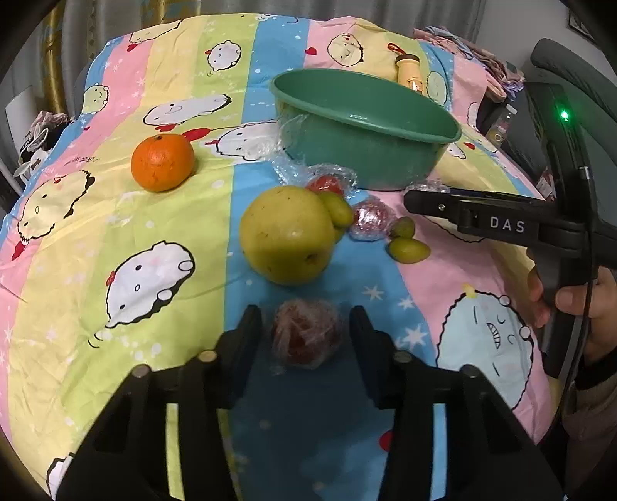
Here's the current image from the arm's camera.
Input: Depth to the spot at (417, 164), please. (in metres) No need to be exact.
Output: ~0.18 m
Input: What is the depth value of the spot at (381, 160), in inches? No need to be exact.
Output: ~7 in
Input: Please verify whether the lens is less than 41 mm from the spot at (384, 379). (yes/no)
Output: no
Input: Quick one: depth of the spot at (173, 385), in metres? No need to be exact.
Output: ~0.06 m
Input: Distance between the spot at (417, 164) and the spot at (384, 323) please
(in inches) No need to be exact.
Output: ~5 in
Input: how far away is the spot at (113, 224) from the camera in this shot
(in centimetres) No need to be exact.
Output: ~16 cm
